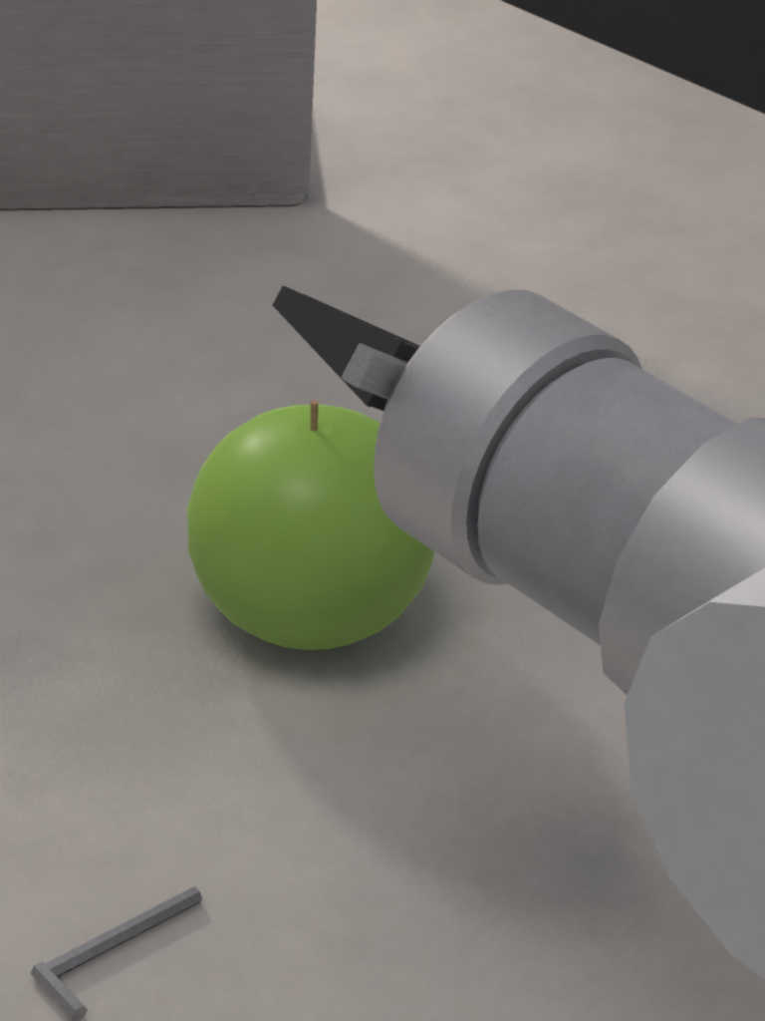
> In this image, is the hex key at (103,945) over 10in away from the camera? Answer yes or no.
Yes
> Does pixel (249,2) lie beyond 28in of the camera? Answer yes or no.
Yes
> Need the farther of pixel (651,311) and pixel (608,383) from the camera.
Pixel (651,311)
